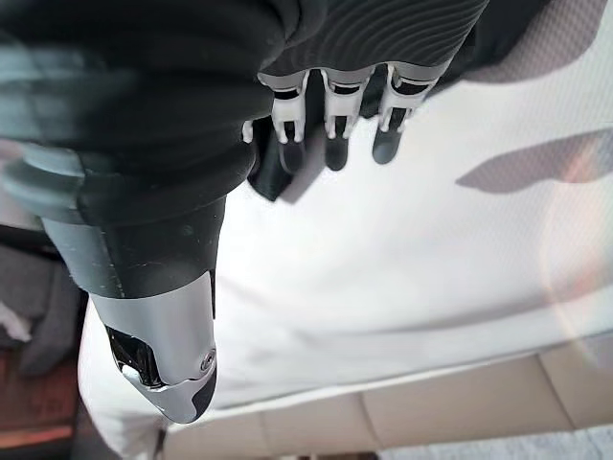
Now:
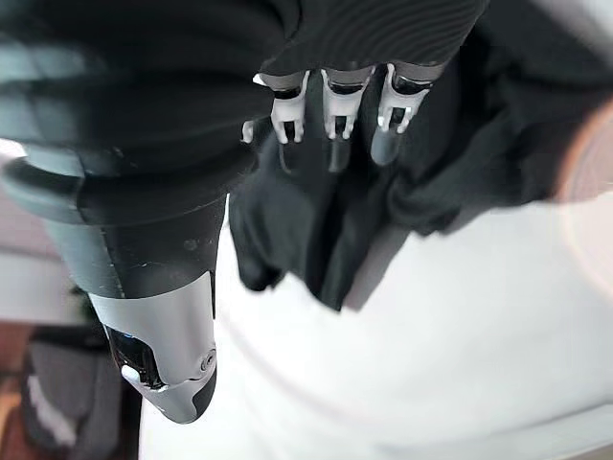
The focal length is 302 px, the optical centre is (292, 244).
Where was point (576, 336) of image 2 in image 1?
[493, 246]
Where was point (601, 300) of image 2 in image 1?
[525, 211]
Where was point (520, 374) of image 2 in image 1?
[435, 280]
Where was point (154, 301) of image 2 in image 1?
on the gripper
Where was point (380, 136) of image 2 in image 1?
on the gripper
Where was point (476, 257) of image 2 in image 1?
[418, 159]
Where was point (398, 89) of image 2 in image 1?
on the gripper
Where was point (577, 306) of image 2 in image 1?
[501, 215]
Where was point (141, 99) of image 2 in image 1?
on the gripper
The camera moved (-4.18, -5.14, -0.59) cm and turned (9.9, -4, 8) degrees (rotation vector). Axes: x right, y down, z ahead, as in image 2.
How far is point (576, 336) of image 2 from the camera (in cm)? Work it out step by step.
Match in image 1: (493, 246)
Lens distortion: small
Corrected for the turn = (493, 246) rotated by (-9.9, 4, -8) degrees = (529, 269)
Disparity in y = 269 - 336 = -67 px
Pixels from centre = 269 - 244 = 25 px
Depth = (focal length × move down - pixels from centre × move ahead) / disparity = (302 × (-5.14) - 25 × (-0.59)) / (-67) = (-1552.28 - (-14.75)) / (-67) = -1537.53 / (-67) = 22.9 cm
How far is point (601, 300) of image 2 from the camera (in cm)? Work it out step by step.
Match in image 1: (525, 211)
Lens distortion: small
Corrected for the turn = (525, 211) rotated by (-9.9, 4, -8) degrees = (553, 228)
Disparity in y = 228 - 300 = -72 px
Pixels from centre = 228 - 244 = -16 px
Depth = (focal length × move down - pixels from centre × move ahead) / disparity = (302 × (-5.14) - (-16) × (-0.59)) / (-72) = (-1552.28 - 9.44) / (-72) = -1561.72 / (-72) = 21.7 cm
